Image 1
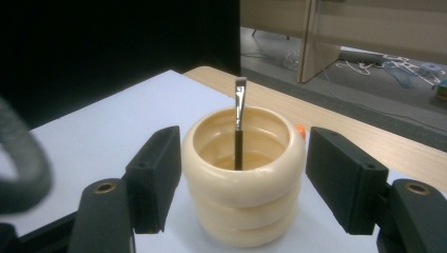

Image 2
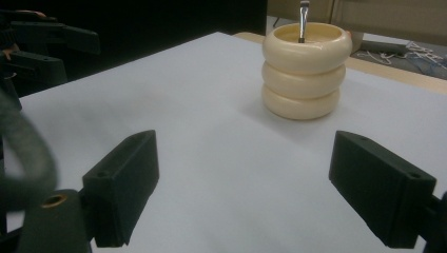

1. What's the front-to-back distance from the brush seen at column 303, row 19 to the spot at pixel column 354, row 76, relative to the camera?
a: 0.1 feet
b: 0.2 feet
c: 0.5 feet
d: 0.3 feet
d
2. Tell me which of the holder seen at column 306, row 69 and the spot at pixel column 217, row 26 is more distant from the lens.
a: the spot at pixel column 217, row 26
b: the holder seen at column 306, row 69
a
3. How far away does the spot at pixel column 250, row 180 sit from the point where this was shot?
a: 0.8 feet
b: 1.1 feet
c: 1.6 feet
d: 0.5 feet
a
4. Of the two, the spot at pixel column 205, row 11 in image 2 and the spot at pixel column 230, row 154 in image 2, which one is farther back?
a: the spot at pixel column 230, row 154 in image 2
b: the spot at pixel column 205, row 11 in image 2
b
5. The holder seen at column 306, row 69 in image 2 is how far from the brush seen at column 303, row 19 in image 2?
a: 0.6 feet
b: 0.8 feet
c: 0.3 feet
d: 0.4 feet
c
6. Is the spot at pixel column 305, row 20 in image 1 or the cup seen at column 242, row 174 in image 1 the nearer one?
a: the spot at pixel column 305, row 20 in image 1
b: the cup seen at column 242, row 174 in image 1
b
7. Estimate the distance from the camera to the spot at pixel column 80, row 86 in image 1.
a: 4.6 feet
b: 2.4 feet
b
